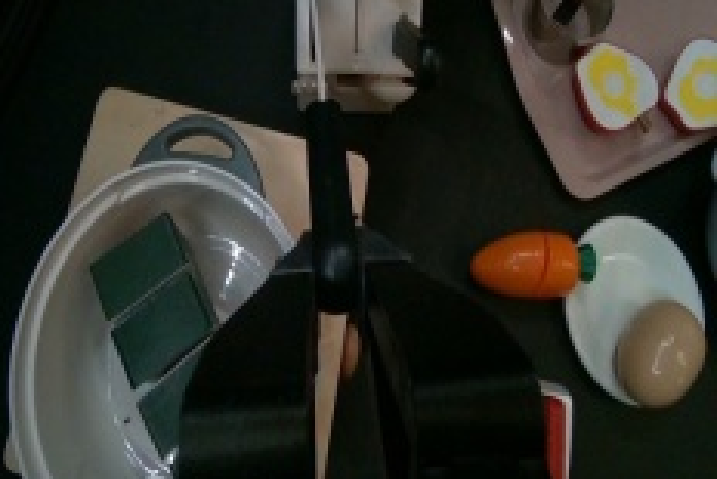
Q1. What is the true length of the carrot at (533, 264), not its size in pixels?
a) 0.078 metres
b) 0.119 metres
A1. a

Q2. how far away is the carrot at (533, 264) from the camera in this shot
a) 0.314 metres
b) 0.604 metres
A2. a

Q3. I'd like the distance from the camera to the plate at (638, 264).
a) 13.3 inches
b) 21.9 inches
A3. a

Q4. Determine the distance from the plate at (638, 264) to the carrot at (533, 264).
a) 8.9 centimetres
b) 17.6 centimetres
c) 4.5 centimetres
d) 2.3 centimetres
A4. a

